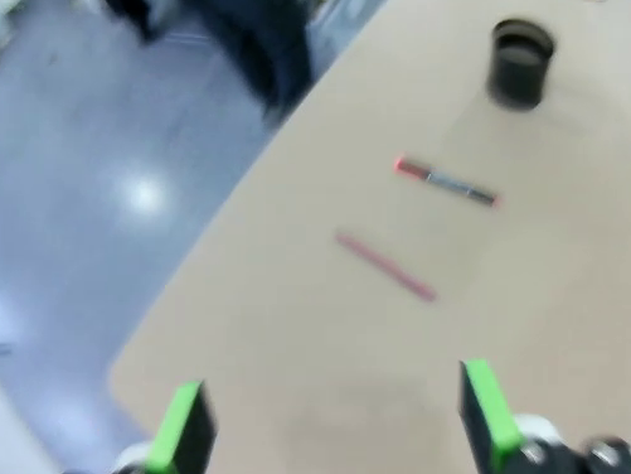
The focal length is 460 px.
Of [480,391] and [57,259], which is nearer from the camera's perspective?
[480,391]

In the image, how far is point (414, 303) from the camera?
51.1cm

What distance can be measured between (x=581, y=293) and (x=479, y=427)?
1.452 feet

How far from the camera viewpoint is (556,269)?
0.483 metres

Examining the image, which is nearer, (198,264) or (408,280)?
(408,280)

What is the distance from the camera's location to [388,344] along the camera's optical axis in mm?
502

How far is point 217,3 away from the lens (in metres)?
1.173

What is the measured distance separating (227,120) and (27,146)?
4.339 feet

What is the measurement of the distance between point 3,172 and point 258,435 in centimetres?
254.8

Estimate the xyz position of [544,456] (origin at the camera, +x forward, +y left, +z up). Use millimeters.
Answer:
(88, -53, -50)

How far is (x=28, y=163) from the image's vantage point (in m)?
2.182

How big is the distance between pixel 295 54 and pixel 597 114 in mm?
1090

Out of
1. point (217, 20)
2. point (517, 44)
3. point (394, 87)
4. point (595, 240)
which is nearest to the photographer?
point (595, 240)

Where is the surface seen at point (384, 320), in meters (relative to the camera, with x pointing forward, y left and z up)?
(0.513, -0.079, -0.096)

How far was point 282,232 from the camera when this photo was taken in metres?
0.580

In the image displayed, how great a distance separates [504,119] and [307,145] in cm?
27.0

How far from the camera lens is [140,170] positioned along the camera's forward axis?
1931 millimetres

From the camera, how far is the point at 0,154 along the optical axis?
2.298 metres

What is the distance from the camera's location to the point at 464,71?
60.3 centimetres

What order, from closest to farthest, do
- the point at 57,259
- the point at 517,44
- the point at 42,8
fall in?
the point at 517,44 → the point at 57,259 → the point at 42,8

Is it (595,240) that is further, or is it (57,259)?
(57,259)

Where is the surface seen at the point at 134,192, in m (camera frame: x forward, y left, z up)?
(1.897, 0.796, 0.200)

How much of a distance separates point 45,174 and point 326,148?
2.081 m
